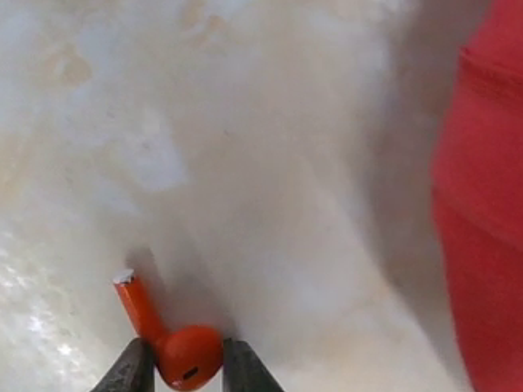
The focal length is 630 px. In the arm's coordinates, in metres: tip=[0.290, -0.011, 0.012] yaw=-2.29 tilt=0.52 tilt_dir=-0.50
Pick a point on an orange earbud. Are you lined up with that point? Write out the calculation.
Orange earbud: at (190, 352)
Spot straight below the gripper: (194, 351)
Offset right in the picture ≈ 0.000 m
Offset up in the picture ≈ 0.001 m
Picture right, in the arm's axes = (cos(yaw), sin(yaw)) = (cos(-2.29), sin(-2.29)) = (-0.659, -0.752)
Picture up, in the arm's axes = (-sin(yaw), cos(yaw)) = (0.752, -0.659)
Move = offset right · picture right + offset up · picture up = 0.000 · (-0.659, -0.752) + 0.001 · (0.752, -0.659) = (0.001, -0.001) m
New position = tip + move = (0.290, -0.011) + (0.001, -0.001) = (0.291, -0.012) m
Distance to move = √(0.001² + (-0.001)²) = 0.001 m
Lined up (within 0.02 m)? 0.001 < 0.02, so yes
